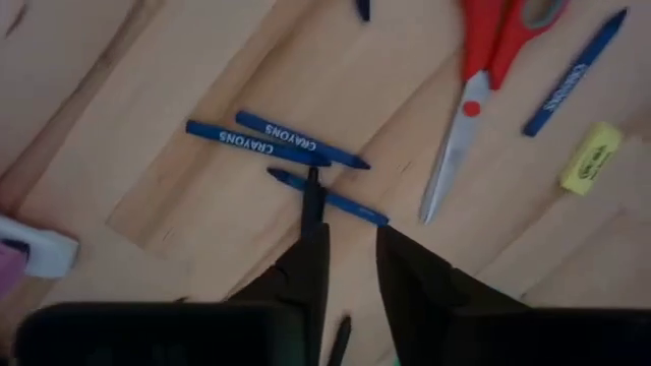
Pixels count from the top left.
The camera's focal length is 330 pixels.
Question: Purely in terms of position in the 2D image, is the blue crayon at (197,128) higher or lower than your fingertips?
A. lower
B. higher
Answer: B.

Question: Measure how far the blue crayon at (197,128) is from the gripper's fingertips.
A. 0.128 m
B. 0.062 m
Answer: A.

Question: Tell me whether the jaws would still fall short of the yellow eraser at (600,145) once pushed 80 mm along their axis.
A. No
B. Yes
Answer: B.

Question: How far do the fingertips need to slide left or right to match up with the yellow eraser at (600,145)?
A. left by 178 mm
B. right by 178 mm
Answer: B.

